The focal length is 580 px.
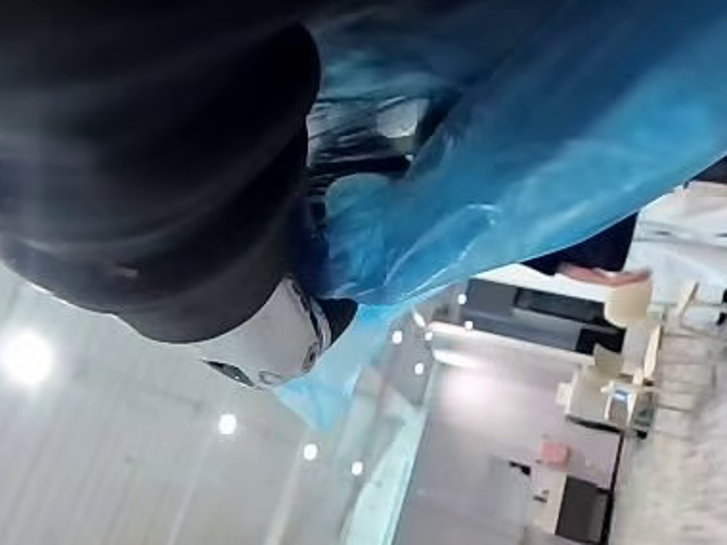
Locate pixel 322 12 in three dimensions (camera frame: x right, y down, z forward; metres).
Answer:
(-0.005, -0.034, 0.078)

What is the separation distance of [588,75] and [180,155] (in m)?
0.063

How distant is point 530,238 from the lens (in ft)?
0.363

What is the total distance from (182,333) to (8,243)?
2.6 cm

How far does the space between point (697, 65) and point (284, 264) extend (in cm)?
7.3

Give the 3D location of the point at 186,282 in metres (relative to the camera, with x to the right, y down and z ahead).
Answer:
(-0.024, 0.001, 0.079)

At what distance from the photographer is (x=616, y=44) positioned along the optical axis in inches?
3.64

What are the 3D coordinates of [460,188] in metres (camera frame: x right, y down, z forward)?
(0.016, -0.014, 0.100)

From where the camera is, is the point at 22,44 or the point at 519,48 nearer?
the point at 22,44

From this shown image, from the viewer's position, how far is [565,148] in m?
0.093

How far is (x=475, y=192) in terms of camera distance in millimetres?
100

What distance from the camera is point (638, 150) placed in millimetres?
100

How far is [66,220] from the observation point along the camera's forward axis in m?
0.066

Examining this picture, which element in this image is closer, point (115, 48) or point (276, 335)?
point (115, 48)

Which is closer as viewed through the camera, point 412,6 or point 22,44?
point 22,44

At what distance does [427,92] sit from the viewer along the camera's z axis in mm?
93

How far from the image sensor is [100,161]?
0.198 feet

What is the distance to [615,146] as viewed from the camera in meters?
0.097

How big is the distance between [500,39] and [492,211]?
2.8 cm

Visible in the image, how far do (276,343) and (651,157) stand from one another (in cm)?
7.4

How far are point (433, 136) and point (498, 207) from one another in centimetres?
1.7
